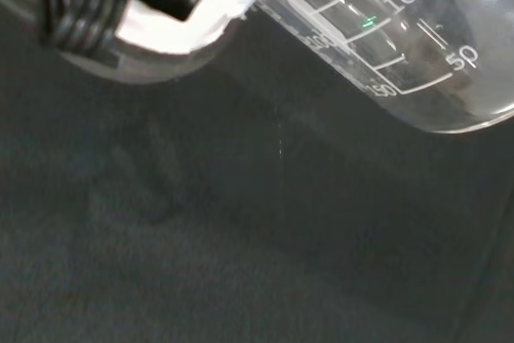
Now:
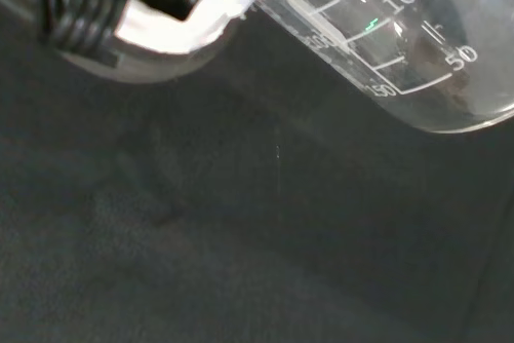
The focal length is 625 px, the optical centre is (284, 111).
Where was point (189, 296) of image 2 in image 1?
[187, 296]
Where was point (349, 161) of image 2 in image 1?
[352, 156]
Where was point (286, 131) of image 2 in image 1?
[289, 125]
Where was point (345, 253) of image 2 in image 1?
[346, 250]
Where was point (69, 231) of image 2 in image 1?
[62, 231]
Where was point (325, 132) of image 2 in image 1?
[328, 126]
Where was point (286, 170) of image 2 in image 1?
[288, 166]
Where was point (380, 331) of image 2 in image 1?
[379, 328]
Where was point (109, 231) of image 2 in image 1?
[104, 230]
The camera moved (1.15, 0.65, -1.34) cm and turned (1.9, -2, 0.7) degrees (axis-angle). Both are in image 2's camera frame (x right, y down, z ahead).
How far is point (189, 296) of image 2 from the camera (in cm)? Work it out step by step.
Match in image 1: (187, 296)
Lens distortion: small
With the camera's turn undone = (187, 296) rotated by (-1.9, 2, -0.7) degrees = (211, 319)
Parallax in y = 319 - 296 = 23 px
Pixels from centre = 319 - 111 = 208 px
Depth = (focal length · move down - pixels from centre · move ahead) / parallax = (625 · 0.65 - 208 · (-1.34)) / 23 = (406.25 - (-278.72)) / 23 = 684.97 / 23 = 29.8 cm
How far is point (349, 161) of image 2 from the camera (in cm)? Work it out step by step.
Match in image 1: (352, 156)
Lens distortion: small
With the camera's turn undone = (352, 156) rotated by (-1.9, 2, -0.7) degrees = (375, 176)
Parallax in x = 375 - 349 = 26 px
Pixels from centre = 375 - 284 = 91 px
Depth = (focal length · move right - pixels from centre · move ahead) / parallax = (625 · 1.15 - 91 · (-1.34)) / 26 = (718.75 - (-121.94)) / 26 = 840.69 / 26 = 32.3 cm
